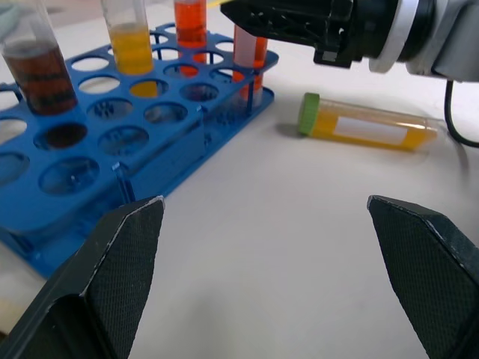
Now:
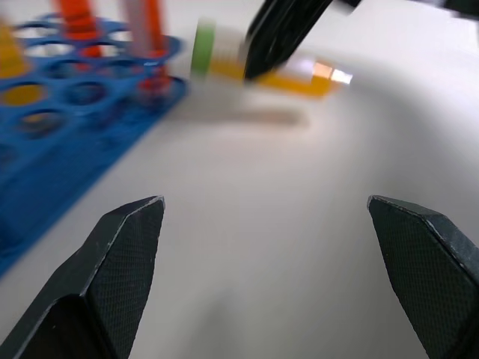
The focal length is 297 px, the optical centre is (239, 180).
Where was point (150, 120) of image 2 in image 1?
[242, 122]
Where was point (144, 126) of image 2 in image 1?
[236, 127]
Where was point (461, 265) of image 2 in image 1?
on the gripper
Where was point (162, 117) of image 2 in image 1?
[251, 121]
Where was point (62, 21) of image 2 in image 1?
[180, 31]
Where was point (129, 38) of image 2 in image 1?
[232, 49]
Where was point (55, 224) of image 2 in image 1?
hidden
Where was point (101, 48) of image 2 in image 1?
[207, 56]
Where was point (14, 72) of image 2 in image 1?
[143, 70]
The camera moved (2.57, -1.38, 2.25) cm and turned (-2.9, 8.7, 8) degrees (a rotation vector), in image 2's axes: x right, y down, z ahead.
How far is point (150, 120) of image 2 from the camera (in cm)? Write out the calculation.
Match in image 1: (242, 122)
Lens distortion: small
Corrected for the turn = (242, 122) rotated by (2.9, -8.7, -8) degrees = (187, 109)
Parallax in x = 187 - 150 = 37 px
Pixels from centre = 187 - 239 = -52 px
Depth = (focal length * move right - pixels from centre * move ahead) / parallax = (297 * 2.57 - (-52) * 2.25) / 37 = (763.29 - (-117)) / 37 = 880.29 / 37 = 23.8 cm
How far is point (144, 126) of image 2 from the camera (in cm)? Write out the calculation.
Match in image 1: (236, 127)
Lens distortion: small
Corrected for the turn = (236, 127) rotated by (2.9, -8.7, -8) degrees = (182, 115)
Parallax in x = 182 - 144 = 38 px
Pixels from centre = 182 - 239 = -57 px
Depth = (focal length * move right - pixels from centre * move ahead) / parallax = (297 * 2.57 - (-57) * 2.25) / 38 = (763.29 - (-128.25)) / 38 = 891.54 / 38 = 23.5 cm
